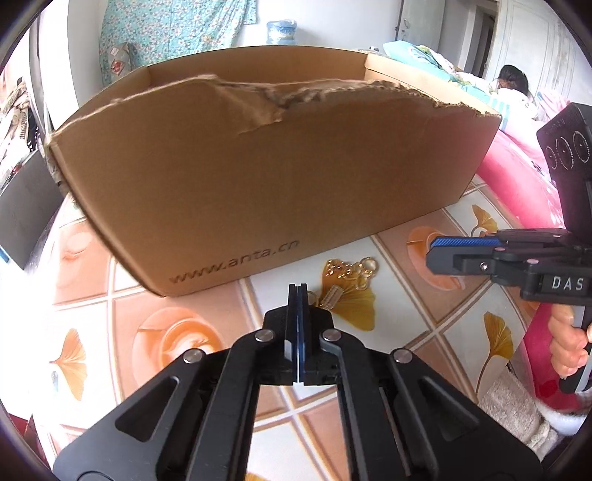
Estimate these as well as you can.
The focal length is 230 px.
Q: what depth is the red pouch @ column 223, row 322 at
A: can't see any red pouch
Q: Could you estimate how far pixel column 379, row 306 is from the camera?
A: 5.2 inches
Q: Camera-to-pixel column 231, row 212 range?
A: 3.7 inches
